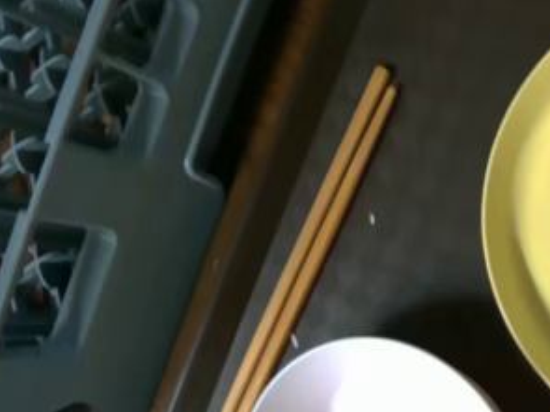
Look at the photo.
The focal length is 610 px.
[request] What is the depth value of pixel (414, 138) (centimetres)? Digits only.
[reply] 27.9
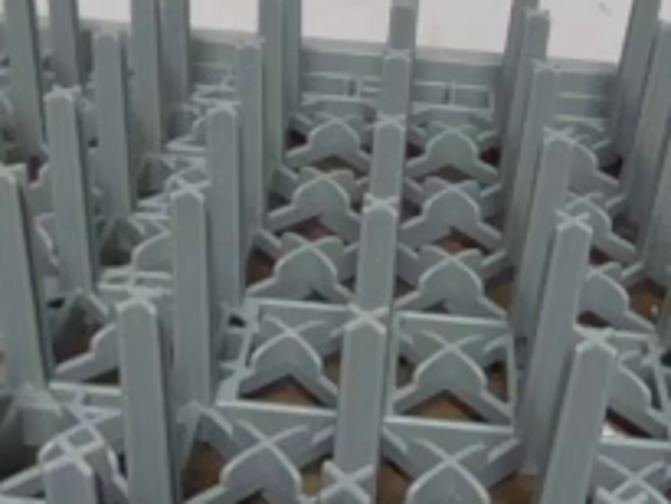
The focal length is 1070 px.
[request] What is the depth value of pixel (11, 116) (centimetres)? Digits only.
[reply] 48.5
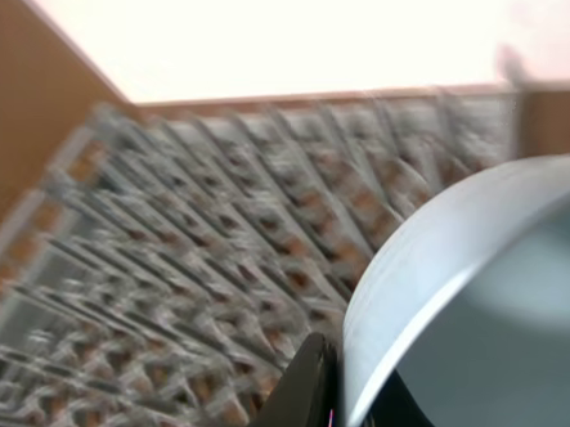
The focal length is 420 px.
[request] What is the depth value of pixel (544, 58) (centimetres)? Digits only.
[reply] 35.6
